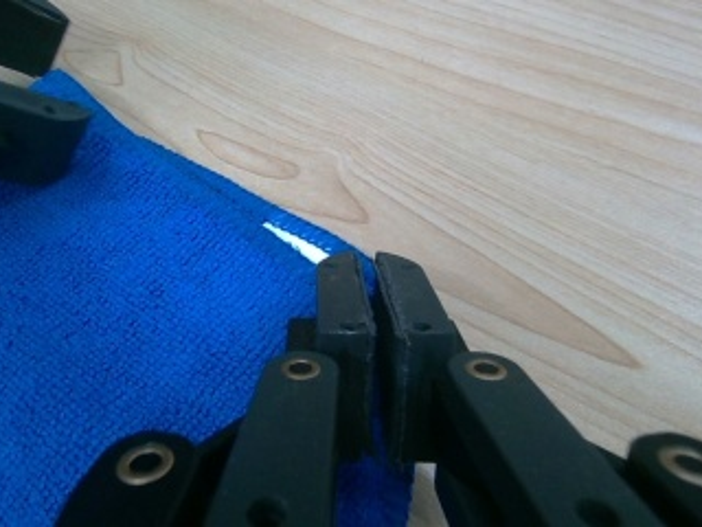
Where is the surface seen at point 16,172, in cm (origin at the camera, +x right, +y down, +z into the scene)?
(-7.1, -1.9, 9.7)

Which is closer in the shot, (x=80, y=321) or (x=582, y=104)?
(x=80, y=321)

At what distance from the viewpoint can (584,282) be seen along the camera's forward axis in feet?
0.398

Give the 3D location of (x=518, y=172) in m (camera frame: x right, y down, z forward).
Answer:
(0.048, -0.026, 0.139)

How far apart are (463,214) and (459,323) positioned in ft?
0.106

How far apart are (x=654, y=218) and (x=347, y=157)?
85 mm

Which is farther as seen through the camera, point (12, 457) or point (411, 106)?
point (411, 106)

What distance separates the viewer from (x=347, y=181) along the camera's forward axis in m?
0.137

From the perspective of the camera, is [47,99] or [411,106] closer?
[47,99]

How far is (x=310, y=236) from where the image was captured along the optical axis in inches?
4.10

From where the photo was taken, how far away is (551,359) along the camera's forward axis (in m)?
0.112

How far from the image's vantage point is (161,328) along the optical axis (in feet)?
0.297

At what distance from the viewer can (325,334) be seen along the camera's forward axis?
72 millimetres

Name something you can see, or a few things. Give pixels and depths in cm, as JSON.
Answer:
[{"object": "small white tag", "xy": [292, 244], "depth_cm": 10.1}]

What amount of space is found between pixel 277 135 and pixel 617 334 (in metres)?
0.106

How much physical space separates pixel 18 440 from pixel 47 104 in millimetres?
65

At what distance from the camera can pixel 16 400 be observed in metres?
0.084

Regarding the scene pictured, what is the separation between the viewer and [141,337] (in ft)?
0.295
